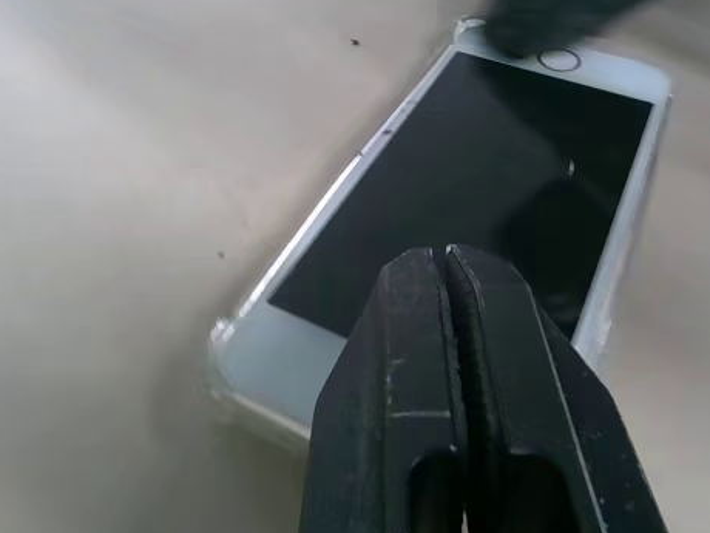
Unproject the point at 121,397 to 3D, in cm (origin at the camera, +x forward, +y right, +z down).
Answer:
(11.0, -4.1, 2.3)

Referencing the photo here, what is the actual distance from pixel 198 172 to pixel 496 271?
0.084 meters

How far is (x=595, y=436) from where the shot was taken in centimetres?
5.8

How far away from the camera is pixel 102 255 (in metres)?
0.126

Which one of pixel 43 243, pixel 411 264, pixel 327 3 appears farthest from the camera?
pixel 327 3

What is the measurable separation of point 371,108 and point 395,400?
10.9cm

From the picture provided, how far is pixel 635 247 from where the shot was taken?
131 millimetres

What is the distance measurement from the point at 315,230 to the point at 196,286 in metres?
0.026

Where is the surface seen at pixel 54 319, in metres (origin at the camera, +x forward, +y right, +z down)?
(0.118, -0.056, 0.010)

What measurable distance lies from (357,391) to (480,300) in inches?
0.75

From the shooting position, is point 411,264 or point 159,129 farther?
point 159,129

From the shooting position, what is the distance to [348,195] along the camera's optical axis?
5.01 inches

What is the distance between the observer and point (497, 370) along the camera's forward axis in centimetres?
6.3

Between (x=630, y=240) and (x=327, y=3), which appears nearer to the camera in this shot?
(x=630, y=240)

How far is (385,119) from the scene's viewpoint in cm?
15.2

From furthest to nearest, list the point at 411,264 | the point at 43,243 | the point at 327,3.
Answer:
the point at 327,3
the point at 43,243
the point at 411,264

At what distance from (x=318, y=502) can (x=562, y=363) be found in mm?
29

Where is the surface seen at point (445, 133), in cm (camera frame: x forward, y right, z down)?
(13.9, 2.1, -3.1)

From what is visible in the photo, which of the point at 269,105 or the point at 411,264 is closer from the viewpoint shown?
the point at 411,264

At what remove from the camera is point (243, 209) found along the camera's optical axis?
135 mm

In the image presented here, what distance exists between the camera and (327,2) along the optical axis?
0.588 ft

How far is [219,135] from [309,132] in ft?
0.070

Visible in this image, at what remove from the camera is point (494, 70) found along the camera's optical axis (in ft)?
0.495
